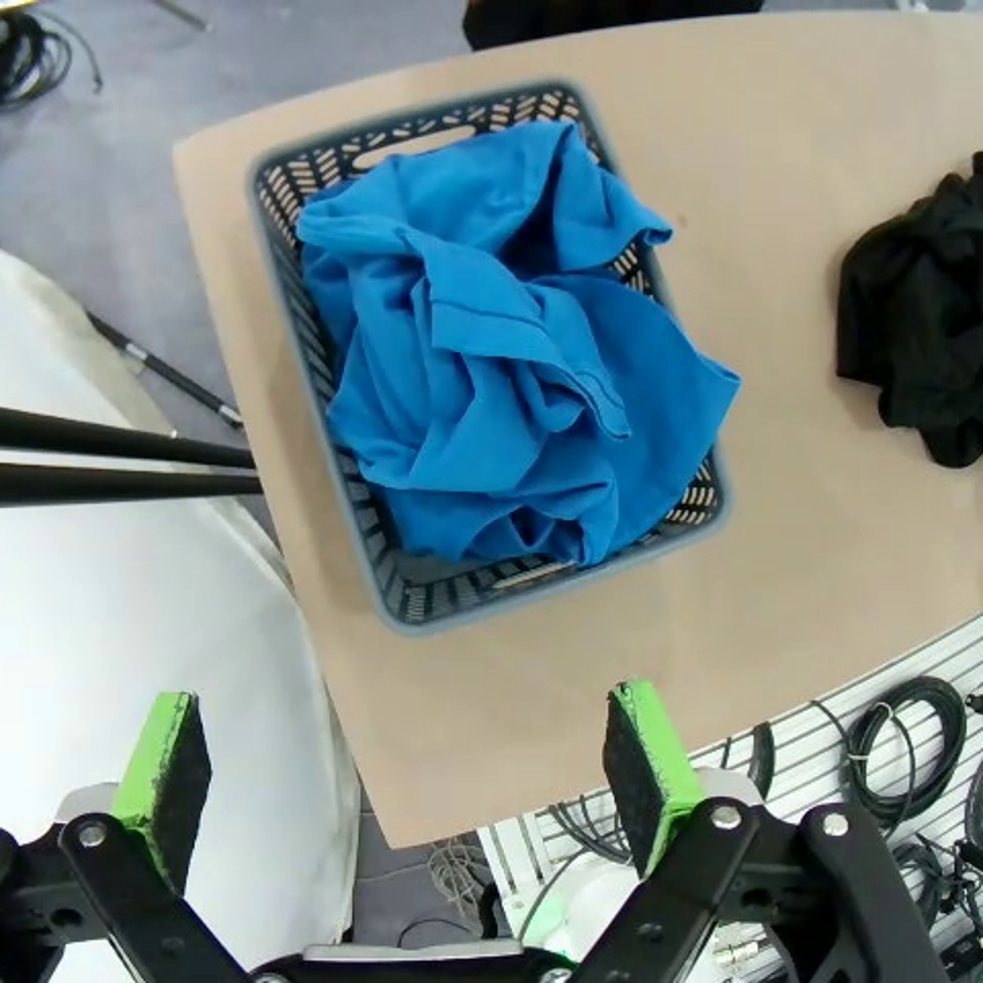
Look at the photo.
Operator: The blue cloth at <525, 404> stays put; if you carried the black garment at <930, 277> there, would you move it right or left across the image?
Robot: left
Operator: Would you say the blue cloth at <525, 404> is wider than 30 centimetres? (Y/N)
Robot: N.
